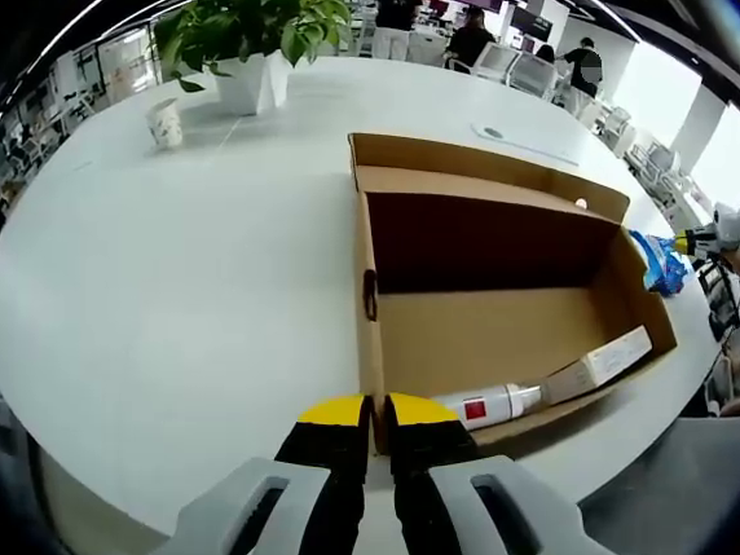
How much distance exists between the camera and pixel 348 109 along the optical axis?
44.4cm

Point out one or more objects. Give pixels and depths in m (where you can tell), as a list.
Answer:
- brown cardboard shoe box (368,263): 0.140 m
- paper cup (167,122): 0.312 m
- white tube (493,405): 0.161 m
- slim white carton (604,361): 0.144 m
- potted plant (260,23)

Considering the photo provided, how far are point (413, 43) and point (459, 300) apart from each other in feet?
9.976

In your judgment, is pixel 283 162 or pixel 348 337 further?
pixel 283 162

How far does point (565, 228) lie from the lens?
200 millimetres

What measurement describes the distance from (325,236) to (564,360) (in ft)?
0.880

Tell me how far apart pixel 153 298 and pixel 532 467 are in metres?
0.379

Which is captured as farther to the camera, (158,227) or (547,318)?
(158,227)

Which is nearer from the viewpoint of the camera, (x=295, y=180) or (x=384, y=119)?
(x=295, y=180)

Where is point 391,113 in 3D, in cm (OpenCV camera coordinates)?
(3.8, -31.0, 45.0)

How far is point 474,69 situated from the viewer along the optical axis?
1793mm

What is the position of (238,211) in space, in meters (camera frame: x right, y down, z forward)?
(-0.148, -0.074, 0.277)

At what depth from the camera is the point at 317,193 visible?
30.1cm

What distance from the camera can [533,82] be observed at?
2.070 meters

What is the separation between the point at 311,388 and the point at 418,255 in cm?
13.1

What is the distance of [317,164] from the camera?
332 mm

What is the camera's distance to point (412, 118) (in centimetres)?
44.5

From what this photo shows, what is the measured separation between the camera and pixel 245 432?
0.161 metres
